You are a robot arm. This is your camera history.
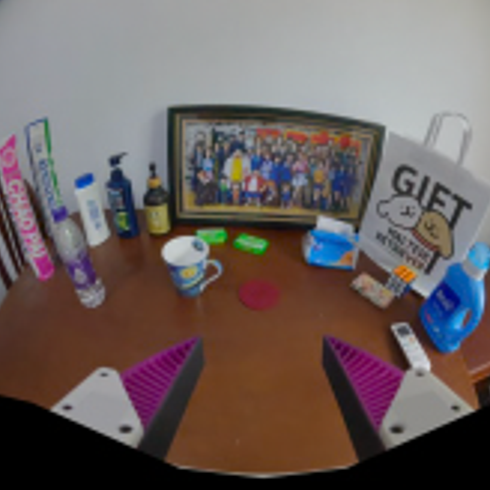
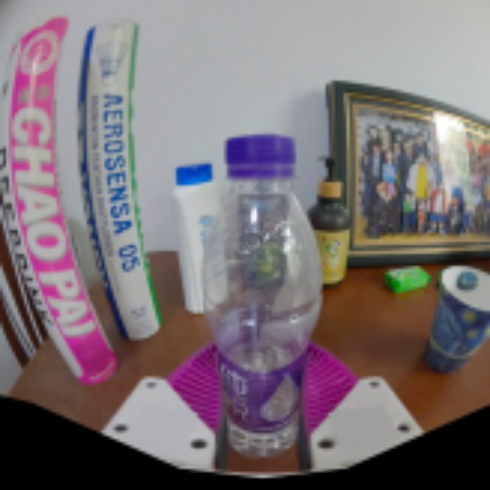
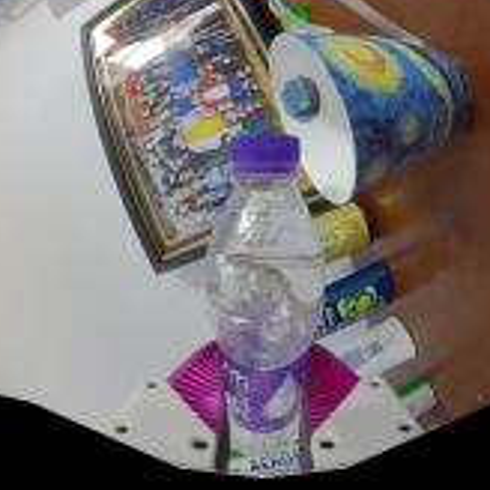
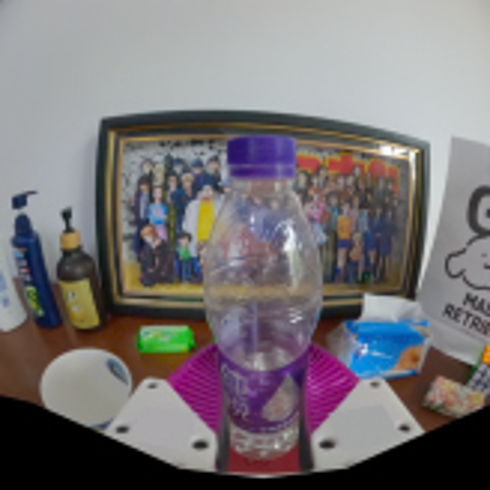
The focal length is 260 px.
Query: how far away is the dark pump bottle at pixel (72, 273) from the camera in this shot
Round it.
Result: 13 inches
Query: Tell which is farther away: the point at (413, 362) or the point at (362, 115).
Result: the point at (362, 115)
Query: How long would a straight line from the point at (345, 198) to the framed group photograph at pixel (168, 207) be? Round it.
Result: 12 inches
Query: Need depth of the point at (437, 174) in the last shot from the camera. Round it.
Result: 18 inches
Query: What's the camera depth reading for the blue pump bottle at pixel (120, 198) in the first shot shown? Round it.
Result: 25 inches
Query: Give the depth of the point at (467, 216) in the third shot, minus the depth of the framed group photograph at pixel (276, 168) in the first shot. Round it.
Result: -22 inches
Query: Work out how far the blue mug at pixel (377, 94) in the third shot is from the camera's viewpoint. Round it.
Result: 3 inches
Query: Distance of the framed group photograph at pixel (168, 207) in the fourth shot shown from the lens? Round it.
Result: 16 inches
